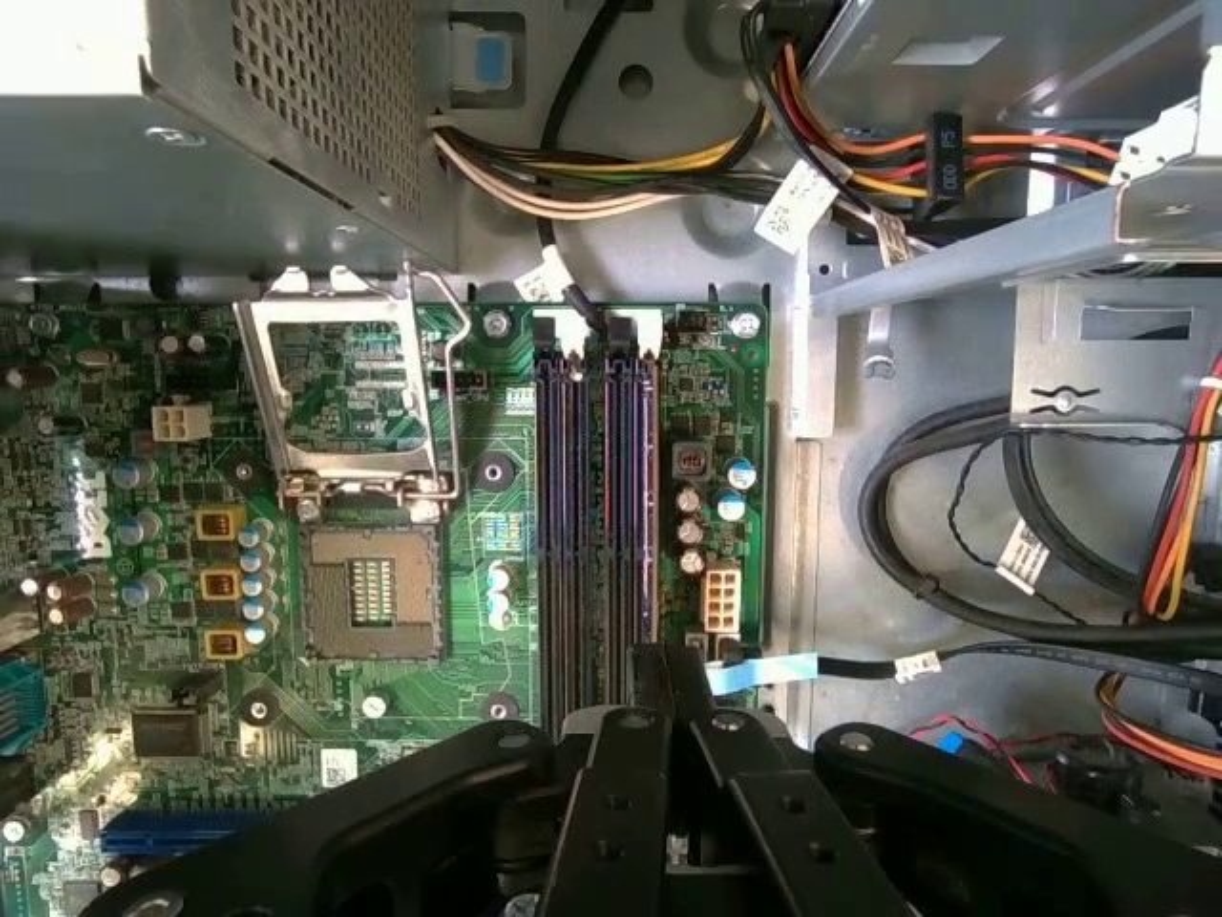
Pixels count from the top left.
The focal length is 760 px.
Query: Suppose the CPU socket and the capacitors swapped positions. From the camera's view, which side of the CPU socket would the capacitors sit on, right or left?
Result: Left
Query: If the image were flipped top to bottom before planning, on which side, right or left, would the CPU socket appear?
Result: Left
